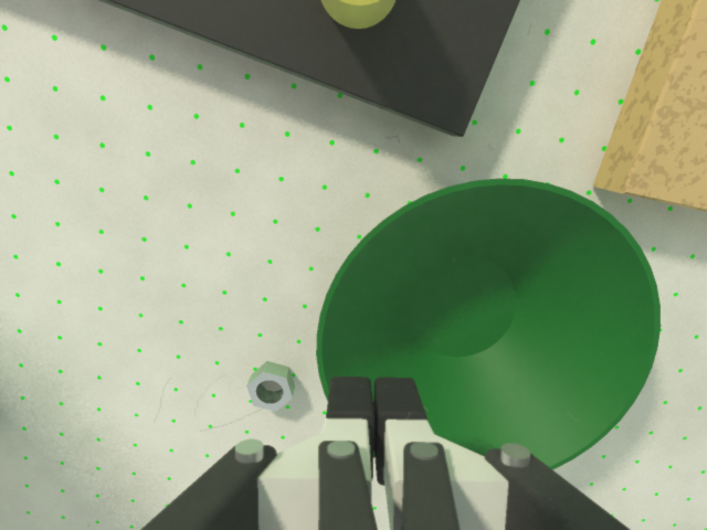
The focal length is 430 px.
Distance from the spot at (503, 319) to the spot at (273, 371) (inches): 3.6
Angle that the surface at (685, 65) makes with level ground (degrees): 0
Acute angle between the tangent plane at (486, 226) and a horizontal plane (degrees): 46
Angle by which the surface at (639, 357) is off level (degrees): 57
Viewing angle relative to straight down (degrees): 18
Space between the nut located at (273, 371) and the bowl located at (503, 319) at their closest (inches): 1.2
